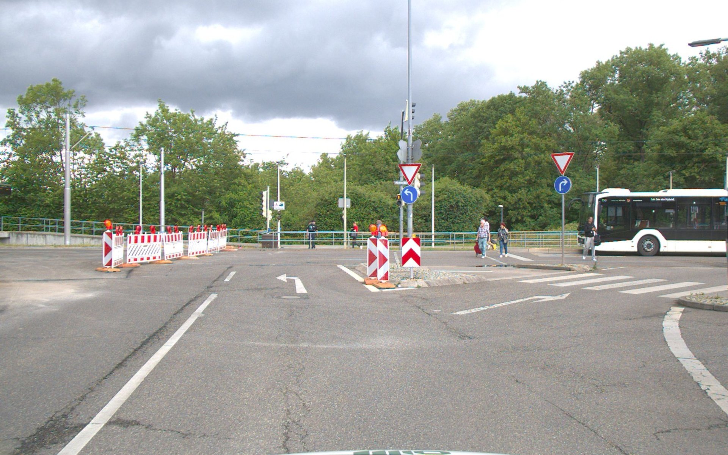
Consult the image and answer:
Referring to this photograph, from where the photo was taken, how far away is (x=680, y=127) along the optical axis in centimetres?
5255

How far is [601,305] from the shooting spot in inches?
490

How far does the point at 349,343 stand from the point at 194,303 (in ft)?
16.0

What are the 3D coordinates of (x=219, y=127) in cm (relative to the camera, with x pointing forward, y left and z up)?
(4941, 1211, 739)

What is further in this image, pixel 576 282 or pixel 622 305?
pixel 576 282

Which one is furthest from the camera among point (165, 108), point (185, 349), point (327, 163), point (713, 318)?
point (327, 163)

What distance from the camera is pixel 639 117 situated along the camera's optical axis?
72.9 m

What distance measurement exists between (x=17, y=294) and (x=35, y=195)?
41.4m

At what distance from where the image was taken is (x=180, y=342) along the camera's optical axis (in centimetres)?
804

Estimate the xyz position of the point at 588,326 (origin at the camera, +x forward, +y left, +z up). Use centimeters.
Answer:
(993, -354, -159)

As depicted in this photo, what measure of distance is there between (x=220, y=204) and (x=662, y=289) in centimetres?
3935

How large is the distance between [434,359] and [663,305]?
299 inches

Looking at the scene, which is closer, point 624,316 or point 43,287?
point 624,316

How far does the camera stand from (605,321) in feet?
34.0

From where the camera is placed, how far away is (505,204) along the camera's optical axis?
7045 cm

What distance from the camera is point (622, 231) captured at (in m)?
28.8

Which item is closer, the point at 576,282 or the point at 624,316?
the point at 624,316

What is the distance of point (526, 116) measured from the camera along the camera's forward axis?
76.0 metres

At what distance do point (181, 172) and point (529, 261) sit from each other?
3253 cm

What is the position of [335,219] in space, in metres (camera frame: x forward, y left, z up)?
(48.98, 2.75, 0.33)

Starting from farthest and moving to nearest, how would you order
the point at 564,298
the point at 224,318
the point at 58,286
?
the point at 58,286 > the point at 564,298 > the point at 224,318

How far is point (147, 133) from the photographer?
171 ft

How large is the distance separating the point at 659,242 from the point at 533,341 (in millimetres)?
23280
